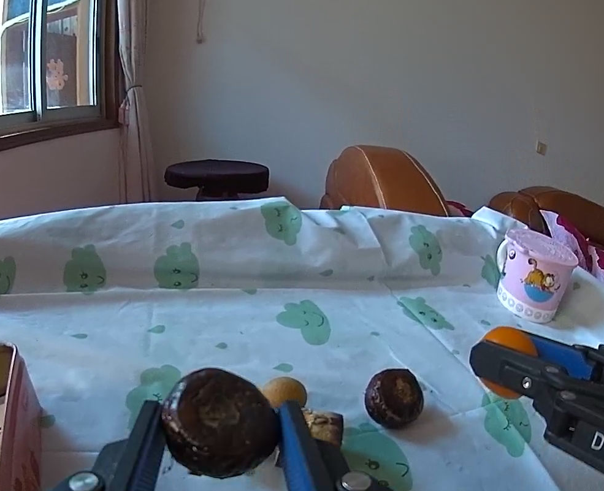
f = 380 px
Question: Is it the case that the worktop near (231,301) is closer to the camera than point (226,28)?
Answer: Yes.

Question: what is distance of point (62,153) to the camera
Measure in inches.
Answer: 59.1 in.

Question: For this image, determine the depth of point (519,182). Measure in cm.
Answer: 254.4 cm.

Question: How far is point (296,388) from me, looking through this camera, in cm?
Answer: 20.4 cm.

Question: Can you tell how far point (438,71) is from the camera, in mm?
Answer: 2304 mm.

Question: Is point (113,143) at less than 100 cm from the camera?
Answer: No.

